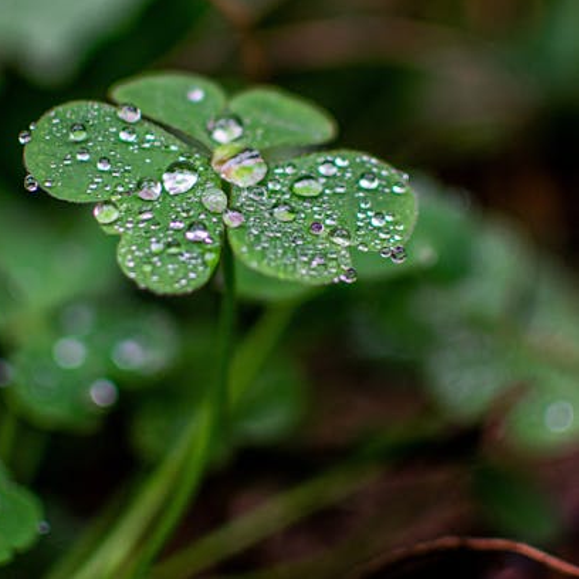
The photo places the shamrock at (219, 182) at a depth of 8.7 centimetres.
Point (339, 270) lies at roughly 8.2 centimetres from the camera.
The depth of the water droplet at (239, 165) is 8.8 centimetres.
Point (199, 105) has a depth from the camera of 9.7 centimetres.
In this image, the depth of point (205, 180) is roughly 8.7 centimetres.
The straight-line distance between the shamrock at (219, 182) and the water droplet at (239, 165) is 0.2 centimetres.
